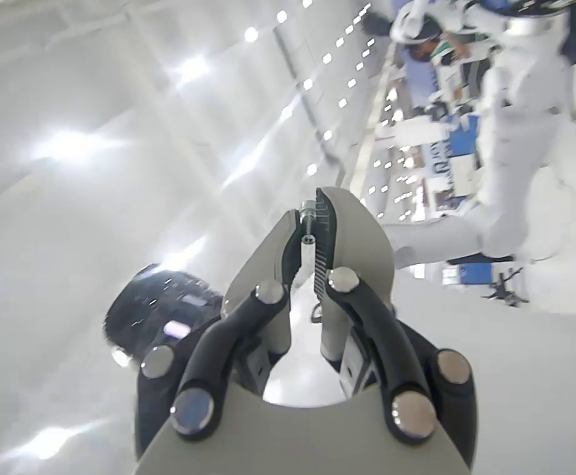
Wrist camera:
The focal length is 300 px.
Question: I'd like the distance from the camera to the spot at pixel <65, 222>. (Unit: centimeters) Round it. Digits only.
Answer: 266

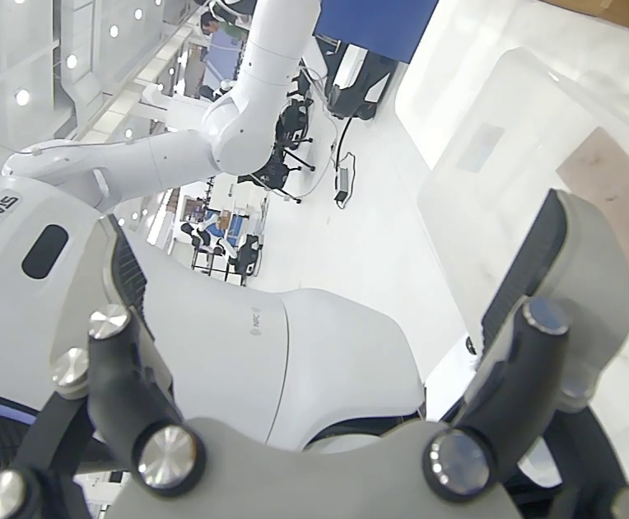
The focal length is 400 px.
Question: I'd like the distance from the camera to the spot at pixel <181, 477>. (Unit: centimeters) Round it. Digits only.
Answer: 6

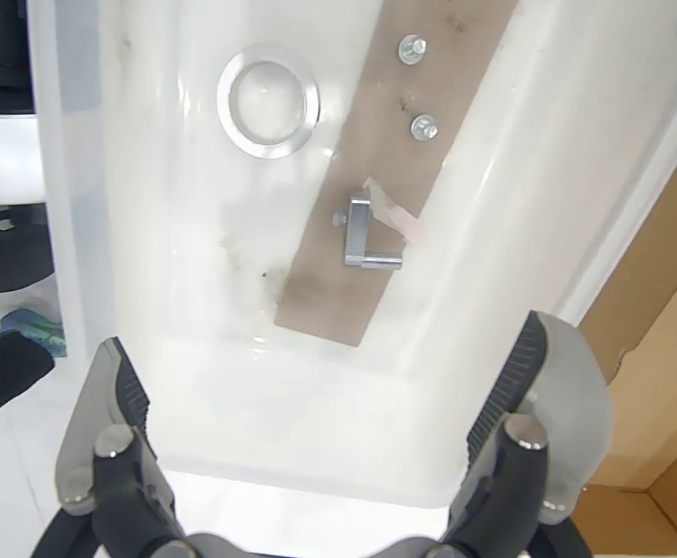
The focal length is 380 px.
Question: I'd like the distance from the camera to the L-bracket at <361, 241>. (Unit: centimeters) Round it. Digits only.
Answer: 21

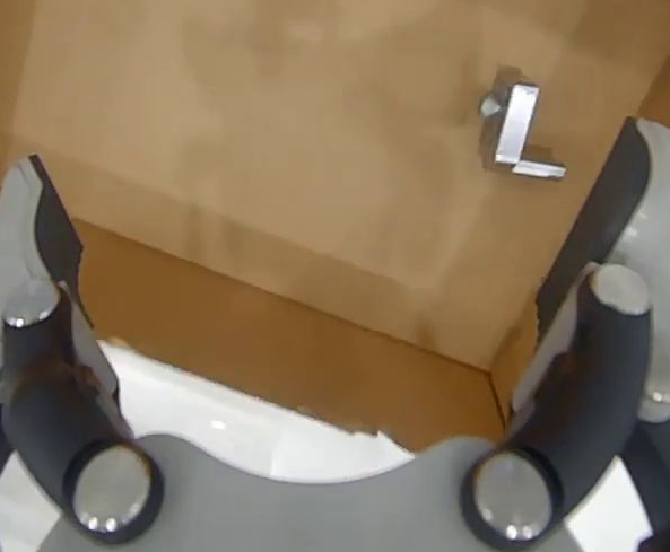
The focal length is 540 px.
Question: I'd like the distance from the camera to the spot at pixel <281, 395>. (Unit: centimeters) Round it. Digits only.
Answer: 24

